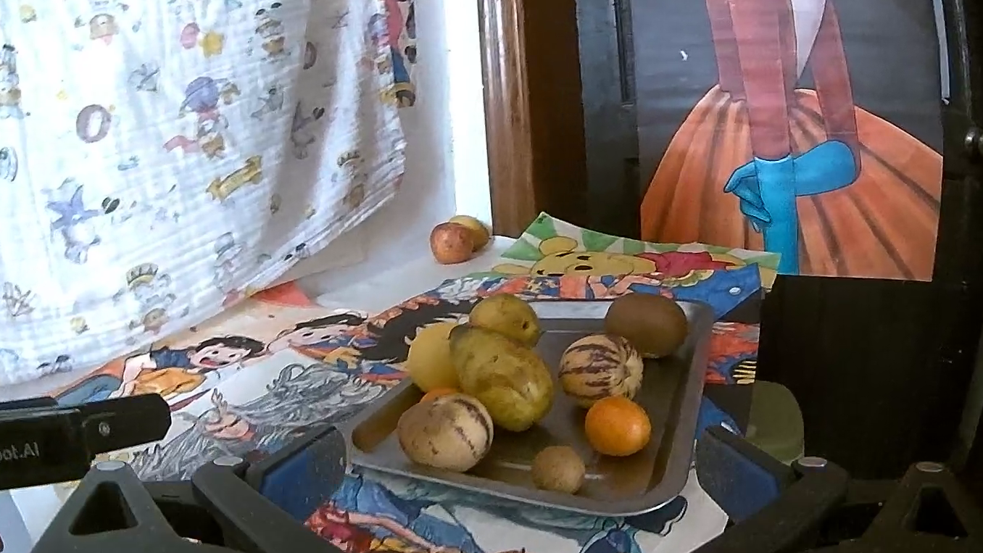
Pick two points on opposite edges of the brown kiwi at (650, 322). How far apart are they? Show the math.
True size: about 6.1 cm
Endpoints: (615, 300), (682, 343)
Size in pixels = sqrt((682 - 615)^2 + (343 - 300)^2) = 80 px
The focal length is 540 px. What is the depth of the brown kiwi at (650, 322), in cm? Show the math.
Depth = focal length * true size / size in pixels = 540 * 6.1 / 80 = 41.2 cm
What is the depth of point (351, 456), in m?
0.287
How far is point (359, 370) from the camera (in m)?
0.428
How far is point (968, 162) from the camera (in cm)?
73.3
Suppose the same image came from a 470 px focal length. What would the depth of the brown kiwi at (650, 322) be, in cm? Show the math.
Depth = focal length * true size / size in pixels = 470 * 6.1 / 80 = 35.8 cm
